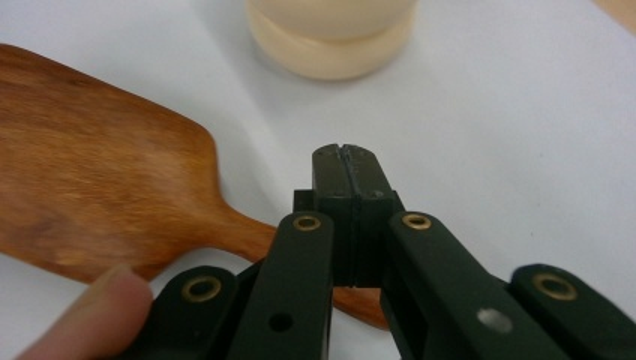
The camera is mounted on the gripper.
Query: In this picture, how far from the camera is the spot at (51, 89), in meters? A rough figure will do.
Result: around 0.14 meters
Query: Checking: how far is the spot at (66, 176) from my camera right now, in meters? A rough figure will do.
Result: around 0.13 meters
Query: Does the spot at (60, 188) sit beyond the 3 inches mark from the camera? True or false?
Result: true
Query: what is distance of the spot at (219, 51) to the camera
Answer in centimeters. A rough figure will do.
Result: around 21 centimeters
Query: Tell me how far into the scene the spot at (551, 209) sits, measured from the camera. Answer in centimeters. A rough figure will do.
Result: around 18 centimeters
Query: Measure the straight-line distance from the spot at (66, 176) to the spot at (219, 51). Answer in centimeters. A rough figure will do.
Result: around 12 centimeters
